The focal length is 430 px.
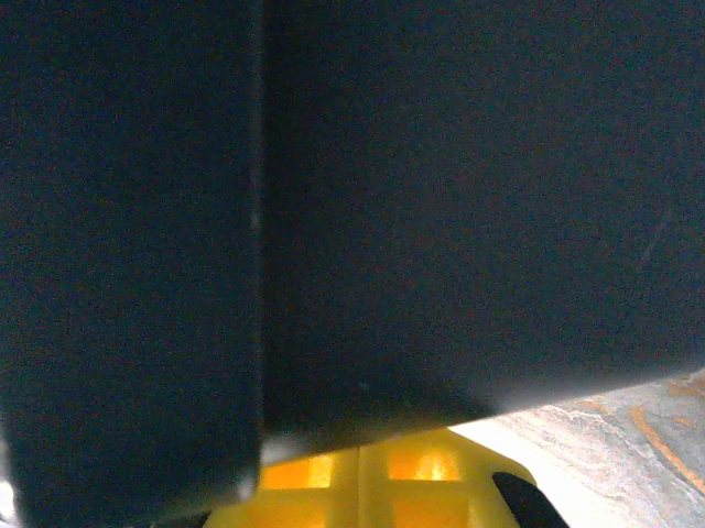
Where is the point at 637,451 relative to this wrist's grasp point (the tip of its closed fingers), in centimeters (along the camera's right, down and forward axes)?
(5.6, 0.3, -0.7)

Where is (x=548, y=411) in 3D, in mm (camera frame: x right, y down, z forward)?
(49, 38, 109)

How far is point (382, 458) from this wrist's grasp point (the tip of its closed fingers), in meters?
0.026

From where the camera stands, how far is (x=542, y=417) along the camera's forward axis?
0.111 metres

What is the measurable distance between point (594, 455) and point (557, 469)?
15 mm

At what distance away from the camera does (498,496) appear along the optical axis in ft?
0.189

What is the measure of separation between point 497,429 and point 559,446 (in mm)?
26

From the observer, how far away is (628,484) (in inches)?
3.54

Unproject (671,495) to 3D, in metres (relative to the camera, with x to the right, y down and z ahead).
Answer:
(0.061, 0.044, 0.081)

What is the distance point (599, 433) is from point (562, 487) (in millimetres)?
24

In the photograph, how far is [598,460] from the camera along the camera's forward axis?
0.096m

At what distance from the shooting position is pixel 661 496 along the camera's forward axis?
0.083m

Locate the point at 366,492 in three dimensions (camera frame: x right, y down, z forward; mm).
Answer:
(2, 32, 59)

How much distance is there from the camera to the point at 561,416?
0.105m

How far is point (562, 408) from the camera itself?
0.104 m

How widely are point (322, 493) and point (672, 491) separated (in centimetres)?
6.9

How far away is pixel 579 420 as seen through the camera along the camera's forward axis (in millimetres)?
100

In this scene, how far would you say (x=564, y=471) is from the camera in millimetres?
107
